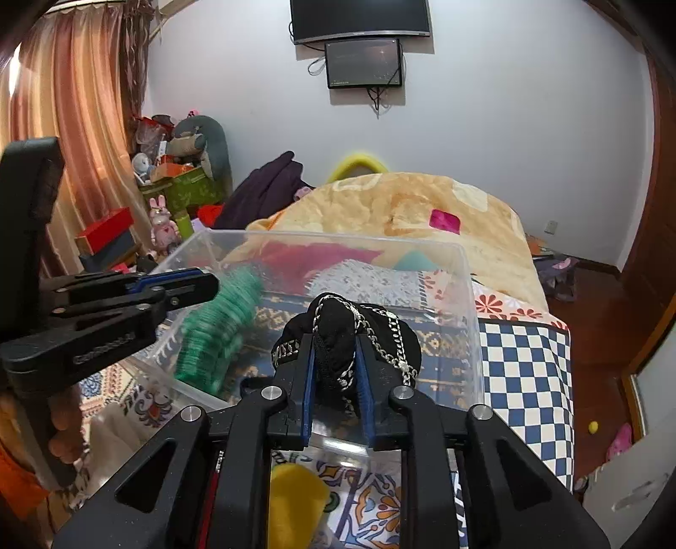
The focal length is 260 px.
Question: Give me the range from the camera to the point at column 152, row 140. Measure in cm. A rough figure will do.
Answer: 136 cm

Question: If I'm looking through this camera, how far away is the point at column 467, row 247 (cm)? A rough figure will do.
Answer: 53 cm

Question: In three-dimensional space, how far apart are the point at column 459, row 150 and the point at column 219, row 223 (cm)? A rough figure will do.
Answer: 126 cm

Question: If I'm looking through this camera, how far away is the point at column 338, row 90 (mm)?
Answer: 1167 mm

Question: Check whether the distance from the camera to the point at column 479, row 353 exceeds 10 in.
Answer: no

